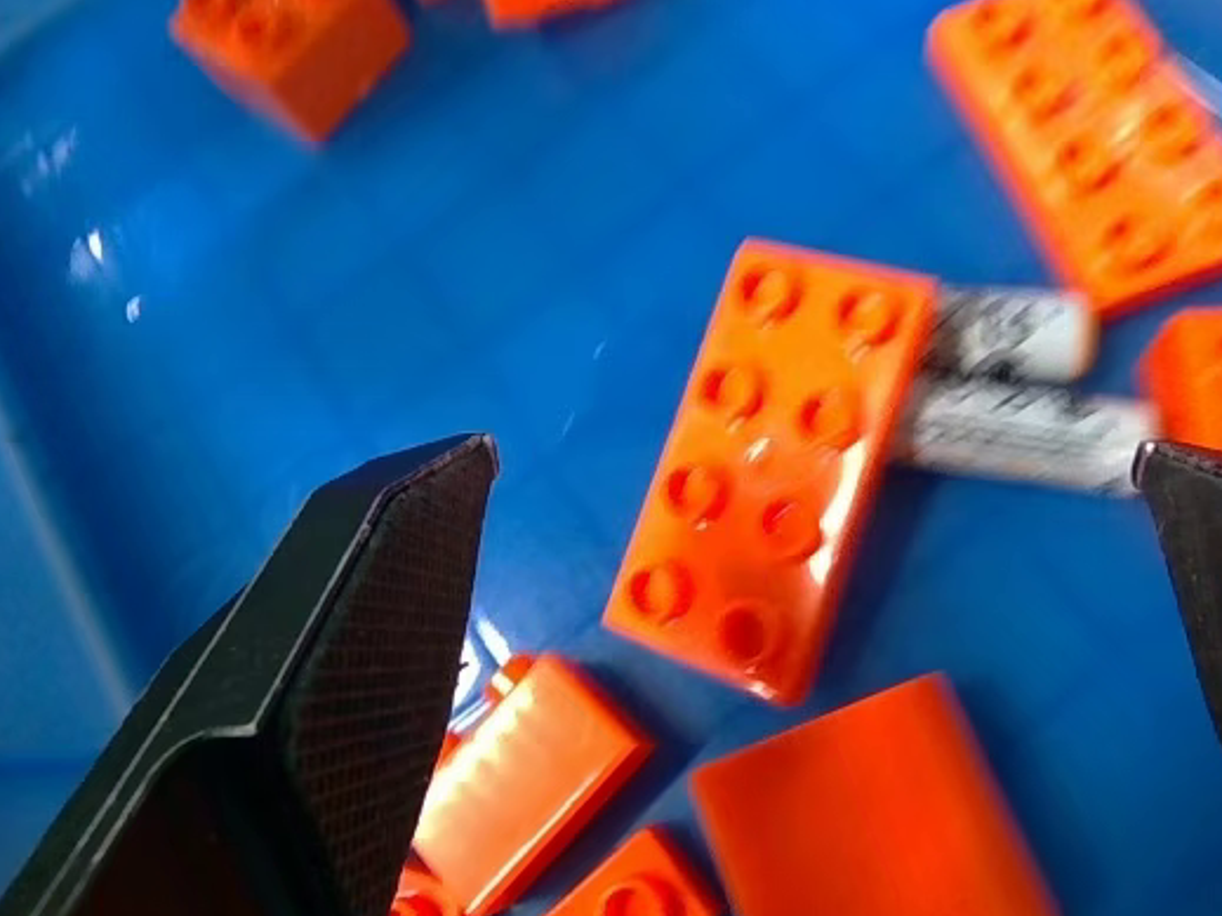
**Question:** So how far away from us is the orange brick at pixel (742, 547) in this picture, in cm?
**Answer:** 12.7 cm

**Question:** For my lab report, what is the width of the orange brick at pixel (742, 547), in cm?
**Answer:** 2.9 cm

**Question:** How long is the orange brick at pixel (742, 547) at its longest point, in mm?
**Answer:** 60 mm

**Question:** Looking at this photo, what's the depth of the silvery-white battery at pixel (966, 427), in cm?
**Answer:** 13.2 cm

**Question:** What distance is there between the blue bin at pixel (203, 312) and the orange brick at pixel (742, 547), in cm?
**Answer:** 11.2 cm

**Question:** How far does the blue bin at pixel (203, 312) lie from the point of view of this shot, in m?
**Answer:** 0.171 m

